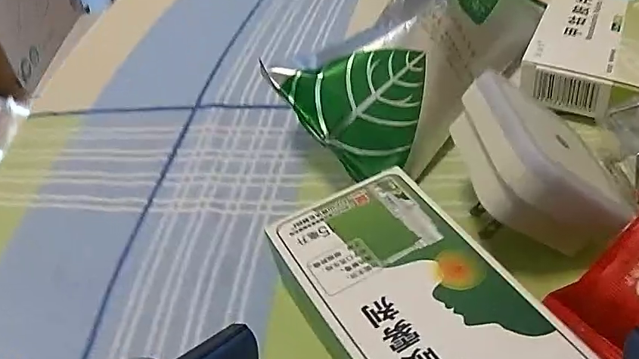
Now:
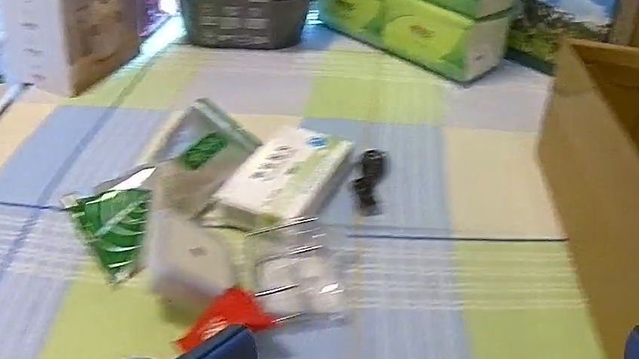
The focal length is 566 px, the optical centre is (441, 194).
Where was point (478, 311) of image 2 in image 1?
out of view
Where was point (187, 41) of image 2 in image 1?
out of view
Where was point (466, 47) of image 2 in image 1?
out of view
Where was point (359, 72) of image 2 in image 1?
out of view
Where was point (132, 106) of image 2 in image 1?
out of view
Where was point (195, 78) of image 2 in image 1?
out of view
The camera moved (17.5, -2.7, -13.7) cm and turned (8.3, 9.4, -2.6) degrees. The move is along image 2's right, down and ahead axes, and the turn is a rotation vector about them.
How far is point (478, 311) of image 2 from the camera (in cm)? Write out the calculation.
Same point in image 1: out of view, so can't triangulate
Depth ≈ 40.3 cm
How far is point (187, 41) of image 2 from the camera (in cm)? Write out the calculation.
Same point in image 1: out of view, so can't triangulate
Depth ≈ 68.3 cm
